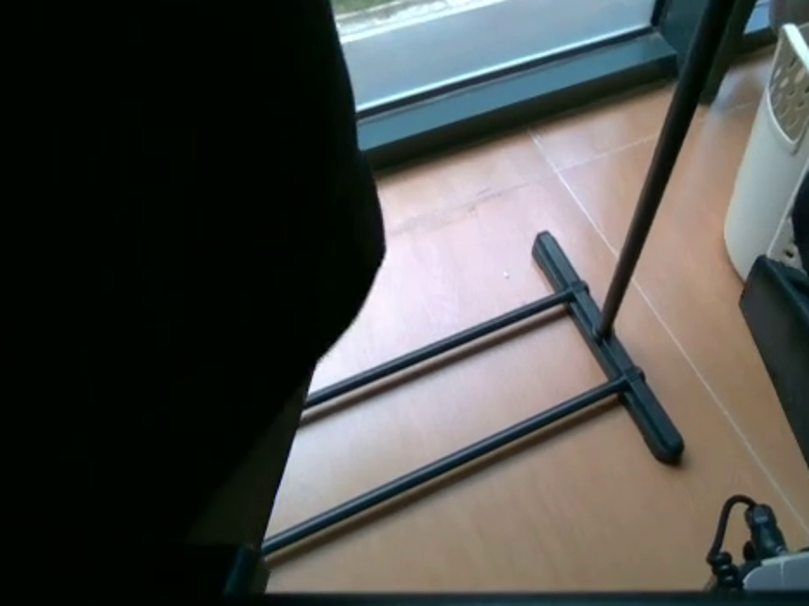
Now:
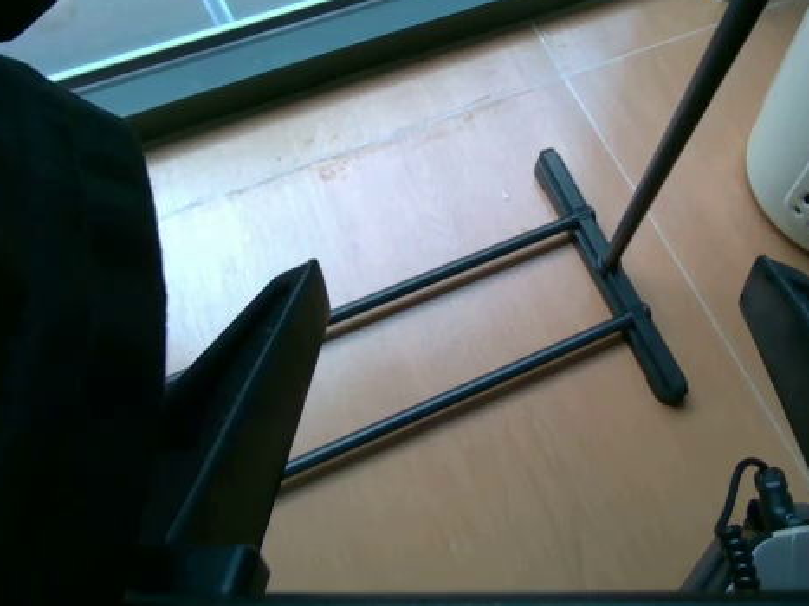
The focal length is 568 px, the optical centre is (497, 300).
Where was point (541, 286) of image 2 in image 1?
[541, 355]
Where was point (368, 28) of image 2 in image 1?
[382, 134]
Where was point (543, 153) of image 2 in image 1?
[539, 235]
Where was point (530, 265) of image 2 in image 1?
[531, 336]
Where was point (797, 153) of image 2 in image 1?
[766, 227]
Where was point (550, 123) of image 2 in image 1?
[544, 210]
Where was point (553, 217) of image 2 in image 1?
[550, 291]
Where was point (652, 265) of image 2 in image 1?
[643, 332]
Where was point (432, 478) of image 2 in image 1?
[440, 539]
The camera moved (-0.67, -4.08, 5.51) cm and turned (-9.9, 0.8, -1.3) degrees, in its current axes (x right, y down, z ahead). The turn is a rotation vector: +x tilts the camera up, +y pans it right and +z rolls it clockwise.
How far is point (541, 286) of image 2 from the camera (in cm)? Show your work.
Same point in image 1: (541, 355)
Lens distortion: small
With the camera's turn undone = (541, 355) rotated by (9.9, -0.8, 1.3) degrees = (533, 257)
Disparity in y = 257 - 286 = -29 px
Pixels from centre = 257 - 300 = -43 px
Depth = (focal length * move down - pixels from centre * move ahead) / disparity = (568 * (-4.08) - (-43) * 5.51) / (-29) = (-2317.44 - (-236.93)) / (-29) = -2080.51 / (-29) = 71.7 cm
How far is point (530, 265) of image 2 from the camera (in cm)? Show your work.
Same point in image 1: (531, 336)
Lens distortion: small
With the camera's turn undone = (531, 336) rotated by (9.9, -0.8, 1.3) degrees = (523, 238)
Disparity in y = 238 - 265 = -27 px
Pixels from centre = 238 - 300 = -62 px
Depth = (focal length * move down - pixels from centre * move ahead) / disparity = (568 * (-4.08) - (-62) * 5.51) / (-27) = (-2317.44 - (-341.62)) / (-27) = -1975.82 / (-27) = 73.2 cm
